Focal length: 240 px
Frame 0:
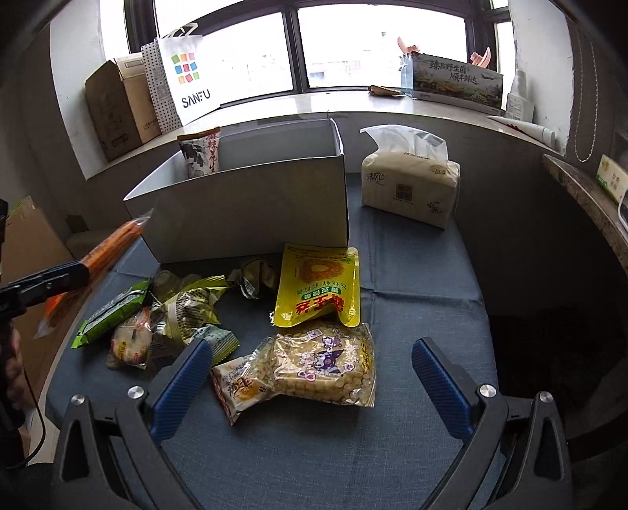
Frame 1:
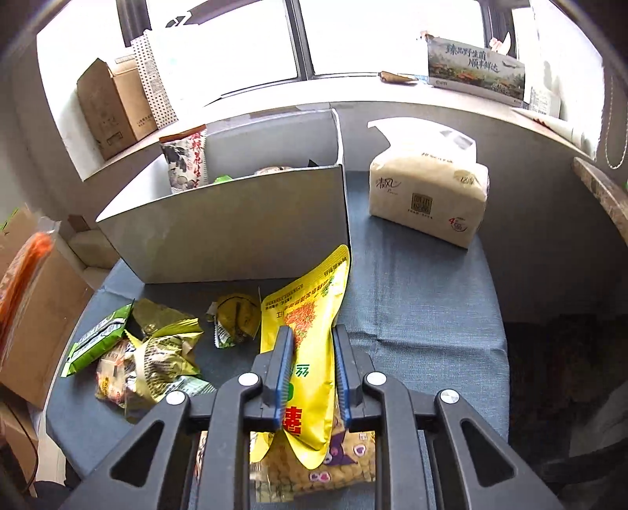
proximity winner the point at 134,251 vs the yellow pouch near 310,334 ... the yellow pouch near 310,334
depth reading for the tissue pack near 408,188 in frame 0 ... 292mm
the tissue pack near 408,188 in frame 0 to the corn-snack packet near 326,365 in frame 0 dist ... 249mm
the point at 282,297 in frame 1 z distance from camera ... 160mm
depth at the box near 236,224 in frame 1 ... 201mm
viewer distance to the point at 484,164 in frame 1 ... 297mm
